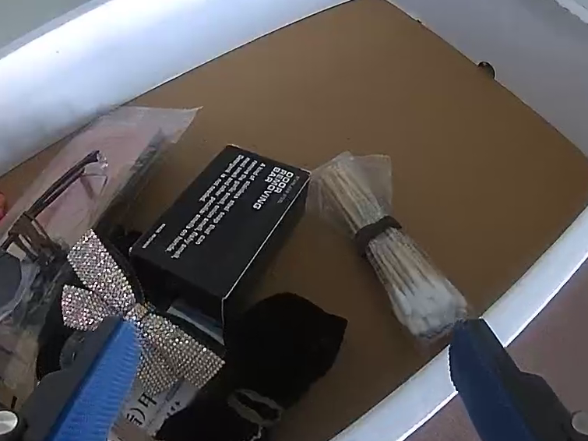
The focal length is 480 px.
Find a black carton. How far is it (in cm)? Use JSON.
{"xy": [202, 258], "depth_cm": 24.2}
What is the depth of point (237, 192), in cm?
27.3
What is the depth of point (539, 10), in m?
0.290
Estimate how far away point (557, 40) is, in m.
0.290
